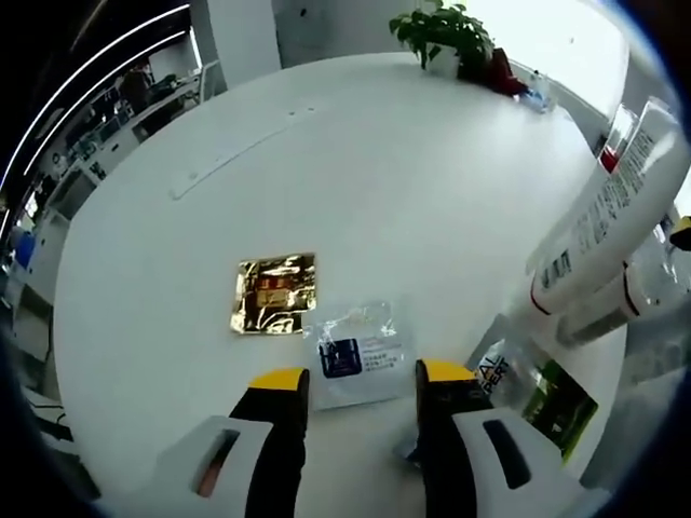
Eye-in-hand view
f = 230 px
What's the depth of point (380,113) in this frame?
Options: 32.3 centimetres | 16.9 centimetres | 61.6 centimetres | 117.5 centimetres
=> 32.3 centimetres
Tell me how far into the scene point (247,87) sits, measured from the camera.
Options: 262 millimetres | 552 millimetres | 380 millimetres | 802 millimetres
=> 552 millimetres
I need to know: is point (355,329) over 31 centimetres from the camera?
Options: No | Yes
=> No
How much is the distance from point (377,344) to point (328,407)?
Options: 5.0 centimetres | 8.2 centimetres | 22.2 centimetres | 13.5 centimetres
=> 5.0 centimetres
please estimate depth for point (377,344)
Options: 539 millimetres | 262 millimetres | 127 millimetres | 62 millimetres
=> 127 millimetres
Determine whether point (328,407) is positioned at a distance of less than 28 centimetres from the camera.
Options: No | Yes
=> Yes
